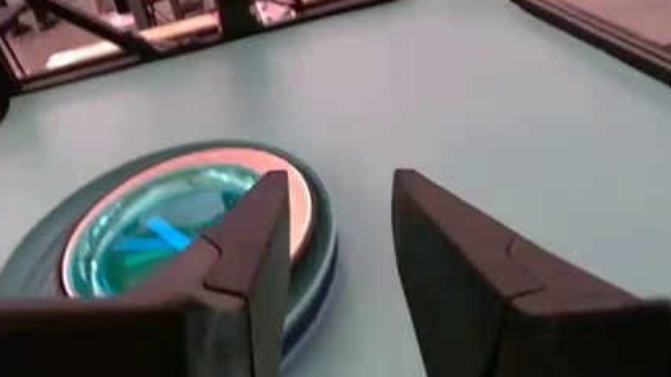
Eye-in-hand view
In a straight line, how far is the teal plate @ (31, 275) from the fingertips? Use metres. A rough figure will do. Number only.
0.35
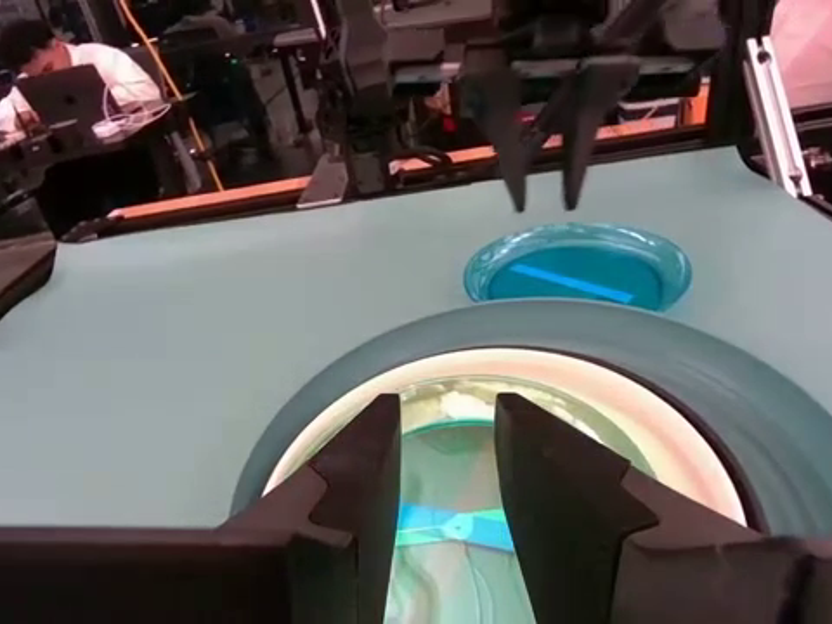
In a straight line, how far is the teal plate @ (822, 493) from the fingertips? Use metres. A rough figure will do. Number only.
0.20
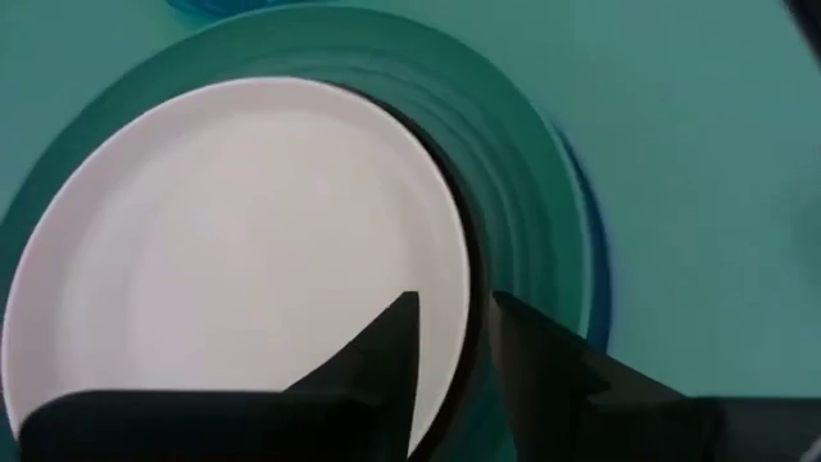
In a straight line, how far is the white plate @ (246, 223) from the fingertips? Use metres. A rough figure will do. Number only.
0.11
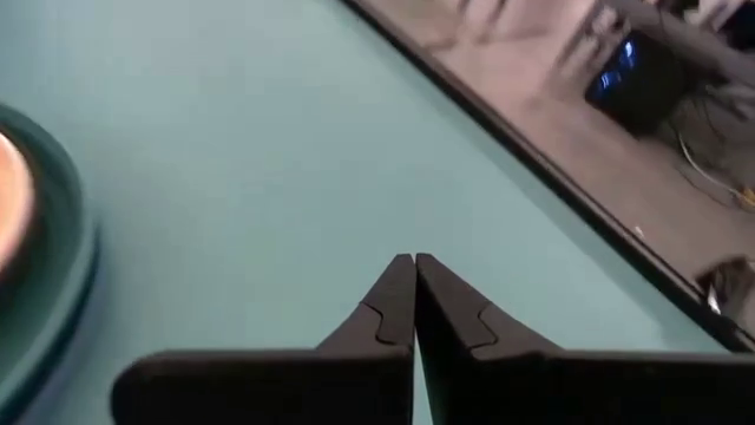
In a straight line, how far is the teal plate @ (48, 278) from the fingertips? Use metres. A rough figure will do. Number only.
0.16
